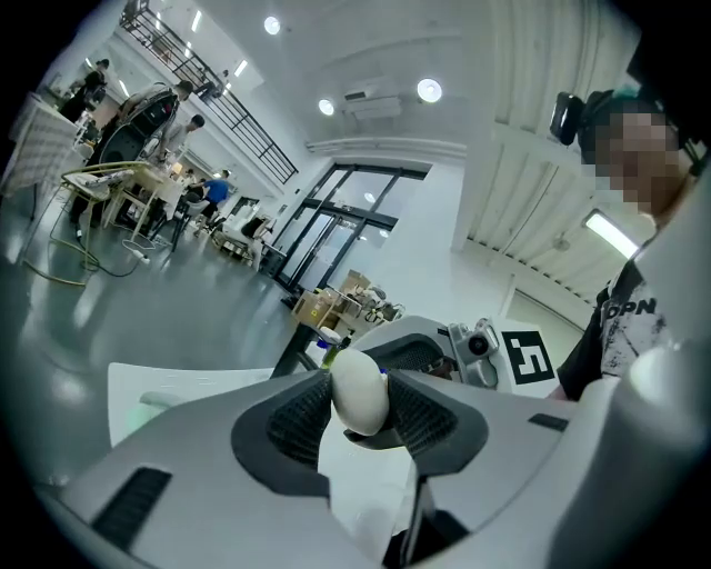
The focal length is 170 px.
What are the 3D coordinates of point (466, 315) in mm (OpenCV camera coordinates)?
(1613, 391, 2274)

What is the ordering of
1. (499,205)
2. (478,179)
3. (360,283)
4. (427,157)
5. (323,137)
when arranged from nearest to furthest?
(478,179) < (499,205) < (360,283) < (427,157) < (323,137)

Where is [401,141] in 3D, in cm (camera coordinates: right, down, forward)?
(109.2, -376.9, 341.9)

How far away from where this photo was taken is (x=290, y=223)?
483.0 centimetres

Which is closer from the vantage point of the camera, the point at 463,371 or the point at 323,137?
the point at 463,371

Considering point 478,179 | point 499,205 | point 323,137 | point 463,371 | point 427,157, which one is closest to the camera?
point 463,371

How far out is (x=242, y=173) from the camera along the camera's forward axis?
4.36 metres

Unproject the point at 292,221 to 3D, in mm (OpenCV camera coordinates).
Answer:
(-2046, -2094, 4824)

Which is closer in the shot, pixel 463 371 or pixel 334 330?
pixel 463 371

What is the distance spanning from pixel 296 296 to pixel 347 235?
1.94m

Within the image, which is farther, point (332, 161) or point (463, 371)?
point (332, 161)

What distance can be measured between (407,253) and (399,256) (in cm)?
14.3

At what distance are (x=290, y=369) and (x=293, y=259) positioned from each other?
173.84 inches

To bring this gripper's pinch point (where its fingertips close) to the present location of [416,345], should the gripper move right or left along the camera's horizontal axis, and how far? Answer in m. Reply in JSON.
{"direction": "right", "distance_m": 0.051}

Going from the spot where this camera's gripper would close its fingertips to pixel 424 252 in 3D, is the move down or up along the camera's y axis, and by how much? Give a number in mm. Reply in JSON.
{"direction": "up", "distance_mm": 683}

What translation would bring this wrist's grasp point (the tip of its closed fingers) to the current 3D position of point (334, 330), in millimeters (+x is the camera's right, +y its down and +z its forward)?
(-405, 642, 2643)

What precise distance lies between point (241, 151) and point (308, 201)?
2.56m

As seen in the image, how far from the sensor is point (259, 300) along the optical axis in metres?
2.27

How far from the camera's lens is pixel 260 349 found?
4.200 feet

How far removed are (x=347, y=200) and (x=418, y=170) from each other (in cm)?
206.5

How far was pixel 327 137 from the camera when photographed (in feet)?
15.11

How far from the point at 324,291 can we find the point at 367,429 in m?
2.81

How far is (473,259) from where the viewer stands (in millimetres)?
2423

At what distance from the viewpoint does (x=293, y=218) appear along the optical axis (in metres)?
4.86

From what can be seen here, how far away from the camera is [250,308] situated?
1842 mm

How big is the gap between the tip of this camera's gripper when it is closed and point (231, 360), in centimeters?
127.9

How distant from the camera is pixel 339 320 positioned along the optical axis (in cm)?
277.0
